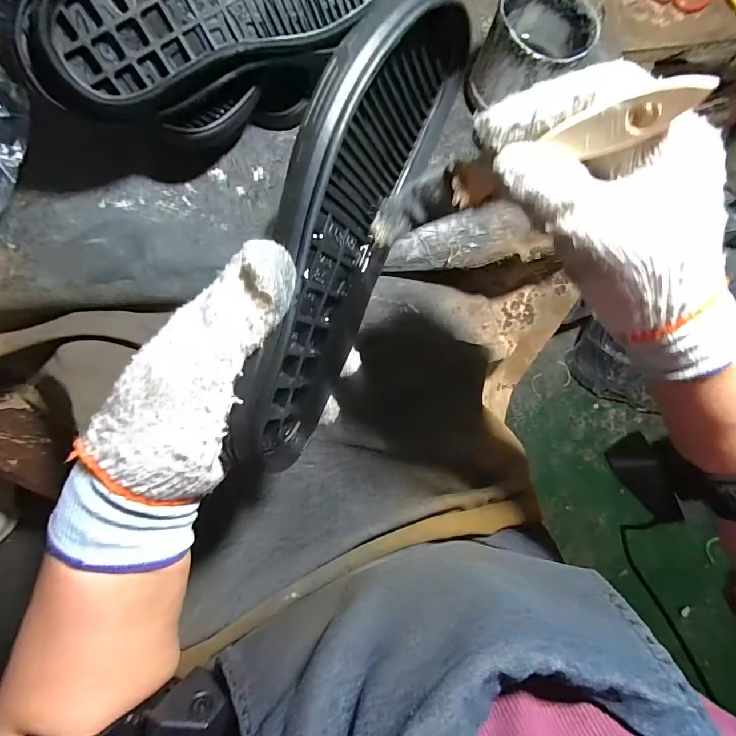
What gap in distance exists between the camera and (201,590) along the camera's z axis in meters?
0.352

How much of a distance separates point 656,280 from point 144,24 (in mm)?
371

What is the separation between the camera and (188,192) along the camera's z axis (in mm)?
407

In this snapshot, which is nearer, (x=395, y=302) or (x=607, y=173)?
(x=607, y=173)

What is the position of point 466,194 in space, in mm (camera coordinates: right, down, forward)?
(55, -95, 227)

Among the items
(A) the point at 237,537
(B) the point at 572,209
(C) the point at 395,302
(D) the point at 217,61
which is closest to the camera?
(B) the point at 572,209

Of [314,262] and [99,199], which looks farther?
[99,199]

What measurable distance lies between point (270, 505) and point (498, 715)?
283 millimetres

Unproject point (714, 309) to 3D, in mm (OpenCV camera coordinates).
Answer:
(177, -30, 206)

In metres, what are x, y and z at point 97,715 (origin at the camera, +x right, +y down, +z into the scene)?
(-0.126, 0.163, 0.184)

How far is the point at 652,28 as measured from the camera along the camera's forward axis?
1.798ft

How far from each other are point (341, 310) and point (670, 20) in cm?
67.5

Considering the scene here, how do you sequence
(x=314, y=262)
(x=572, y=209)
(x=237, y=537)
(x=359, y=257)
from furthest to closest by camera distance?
1. (x=237, y=537)
2. (x=359, y=257)
3. (x=314, y=262)
4. (x=572, y=209)

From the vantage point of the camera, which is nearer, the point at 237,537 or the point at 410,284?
the point at 237,537

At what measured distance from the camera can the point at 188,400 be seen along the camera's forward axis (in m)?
0.167

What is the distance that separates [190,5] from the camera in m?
0.305

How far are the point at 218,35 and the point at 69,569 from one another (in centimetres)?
37.3

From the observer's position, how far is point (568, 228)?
18.8 cm

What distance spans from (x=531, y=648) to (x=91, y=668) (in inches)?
7.81

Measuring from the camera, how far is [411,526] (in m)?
0.373

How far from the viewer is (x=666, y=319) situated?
0.199 metres

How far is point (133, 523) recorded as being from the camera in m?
0.187

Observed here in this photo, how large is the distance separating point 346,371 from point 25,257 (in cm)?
34.1
